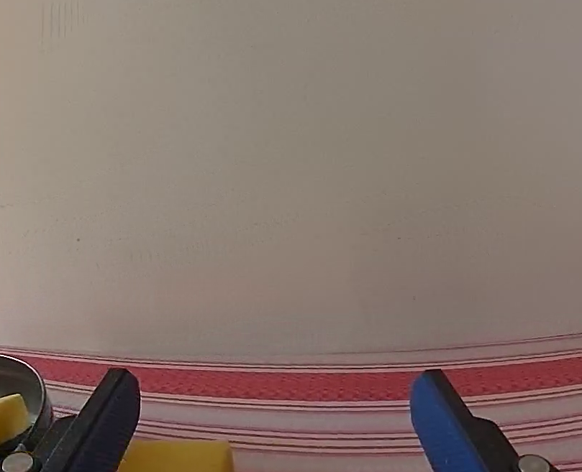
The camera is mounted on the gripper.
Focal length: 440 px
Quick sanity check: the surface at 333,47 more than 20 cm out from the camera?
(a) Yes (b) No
(a) Yes

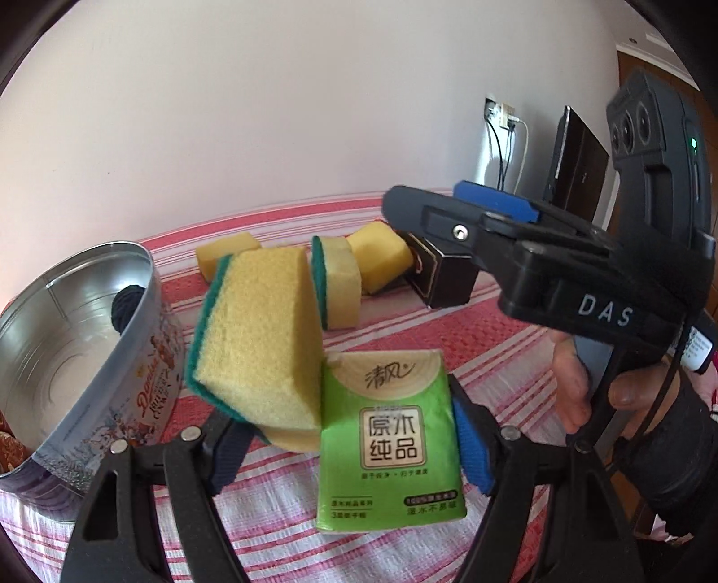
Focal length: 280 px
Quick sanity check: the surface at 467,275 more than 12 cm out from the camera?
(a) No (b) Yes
(b) Yes

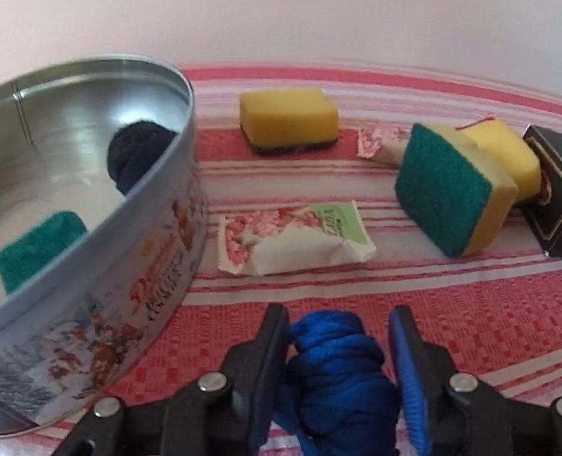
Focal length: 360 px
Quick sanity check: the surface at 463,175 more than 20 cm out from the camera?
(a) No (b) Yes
(a) No

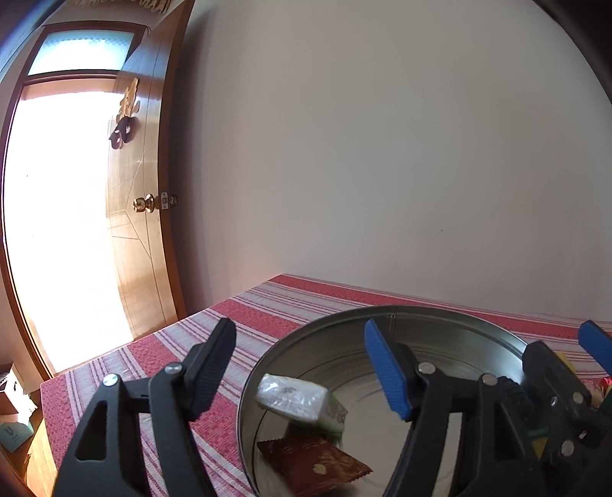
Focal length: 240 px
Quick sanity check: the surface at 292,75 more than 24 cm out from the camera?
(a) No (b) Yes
(b) Yes

